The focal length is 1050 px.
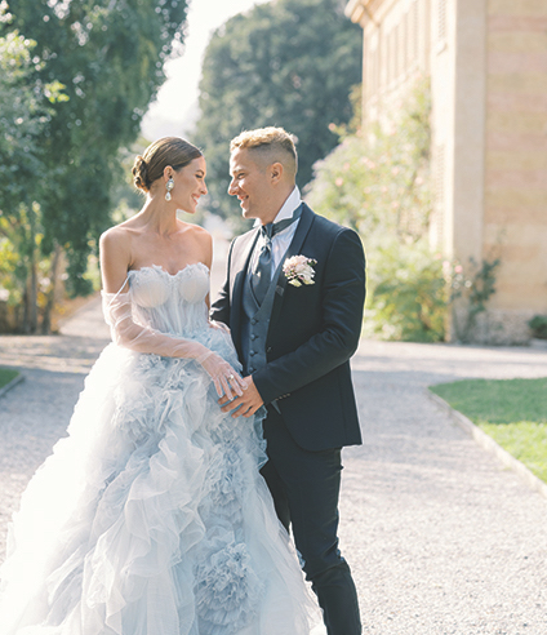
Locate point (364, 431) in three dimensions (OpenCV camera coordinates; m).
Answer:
(0.87, 1.09, 10.13)

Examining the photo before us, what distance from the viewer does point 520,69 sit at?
18421 mm

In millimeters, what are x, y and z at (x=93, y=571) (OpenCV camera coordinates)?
(-596, 837, 3477)

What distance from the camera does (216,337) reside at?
3858 millimetres

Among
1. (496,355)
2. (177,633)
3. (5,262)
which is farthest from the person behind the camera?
(5,262)

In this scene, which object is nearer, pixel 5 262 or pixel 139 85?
pixel 139 85

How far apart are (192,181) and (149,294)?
1.47ft

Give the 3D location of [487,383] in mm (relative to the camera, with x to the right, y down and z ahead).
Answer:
(2548, 789, 12703)

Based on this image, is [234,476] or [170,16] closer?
[234,476]

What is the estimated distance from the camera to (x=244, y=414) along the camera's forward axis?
3.61 metres

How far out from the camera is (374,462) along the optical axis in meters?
8.54

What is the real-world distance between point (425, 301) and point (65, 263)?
9085mm

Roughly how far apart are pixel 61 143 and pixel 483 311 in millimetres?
7812

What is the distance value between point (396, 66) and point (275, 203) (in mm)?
21780

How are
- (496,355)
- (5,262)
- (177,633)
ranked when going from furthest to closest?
1. (5,262)
2. (496,355)
3. (177,633)

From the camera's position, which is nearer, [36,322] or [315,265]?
[315,265]

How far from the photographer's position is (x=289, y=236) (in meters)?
3.70

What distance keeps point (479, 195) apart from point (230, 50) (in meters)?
25.0

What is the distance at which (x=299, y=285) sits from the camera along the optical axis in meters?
3.59

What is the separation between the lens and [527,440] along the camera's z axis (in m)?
8.97

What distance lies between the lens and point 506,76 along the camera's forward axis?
724 inches

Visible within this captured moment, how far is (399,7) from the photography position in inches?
954

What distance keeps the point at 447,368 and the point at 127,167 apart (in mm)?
8696
